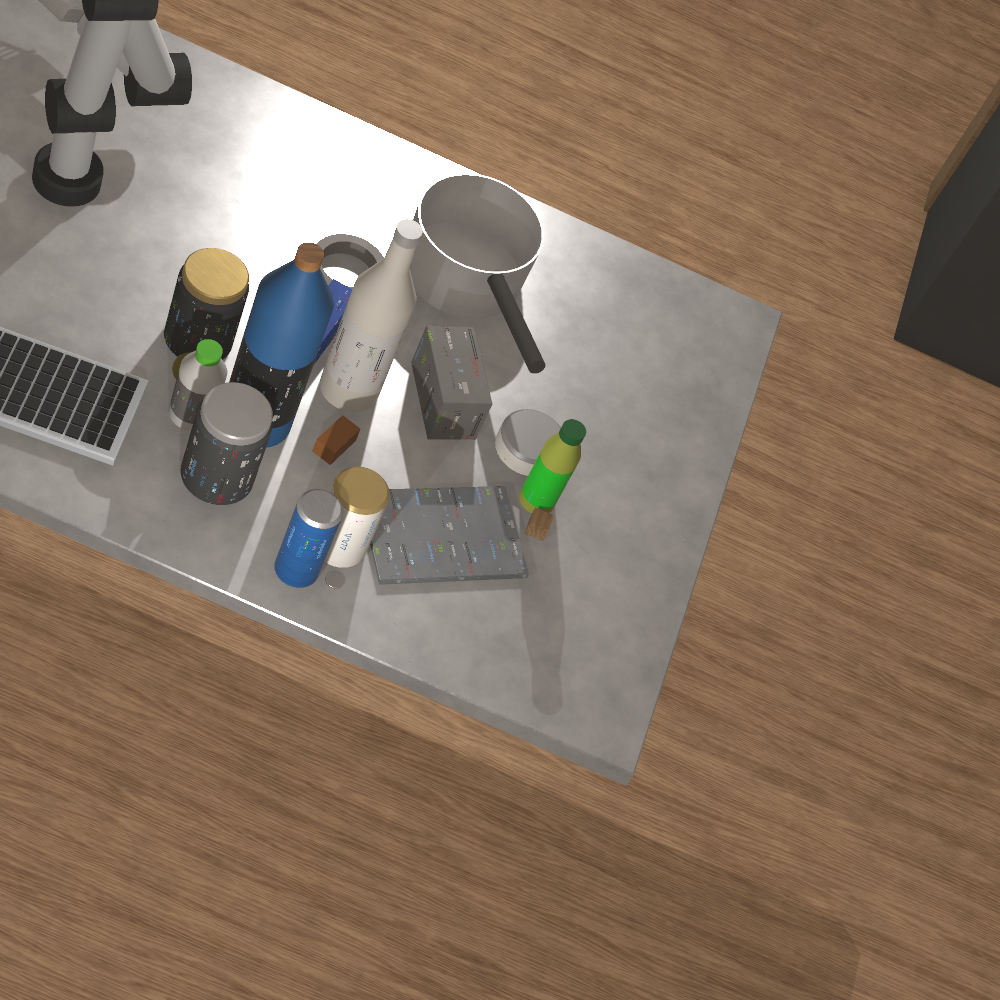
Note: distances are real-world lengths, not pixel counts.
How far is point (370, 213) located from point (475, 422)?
1.238ft

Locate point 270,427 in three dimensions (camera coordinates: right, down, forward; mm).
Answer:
(-263, -83, 2415)

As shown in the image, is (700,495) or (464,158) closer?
(700,495)

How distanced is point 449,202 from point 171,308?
45.1 centimetres

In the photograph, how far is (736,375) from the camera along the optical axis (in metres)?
2.84

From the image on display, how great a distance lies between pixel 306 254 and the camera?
2319mm

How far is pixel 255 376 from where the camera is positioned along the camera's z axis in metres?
2.44

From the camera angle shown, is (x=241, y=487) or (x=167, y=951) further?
(x=167, y=951)

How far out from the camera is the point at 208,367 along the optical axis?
2.45 m

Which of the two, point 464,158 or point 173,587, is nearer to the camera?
point 173,587

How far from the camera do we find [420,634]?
8.059 feet

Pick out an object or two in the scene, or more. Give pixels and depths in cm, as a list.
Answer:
- bottle (372, 326): 248.1 cm

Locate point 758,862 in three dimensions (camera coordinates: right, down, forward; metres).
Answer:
(0.389, 0.546, 3.175)

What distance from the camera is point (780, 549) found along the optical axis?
3.54 meters

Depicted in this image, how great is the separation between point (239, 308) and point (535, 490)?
1.376 feet

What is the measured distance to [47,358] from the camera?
8.218ft

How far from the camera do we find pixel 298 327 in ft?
7.74

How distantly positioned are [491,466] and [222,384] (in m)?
0.39
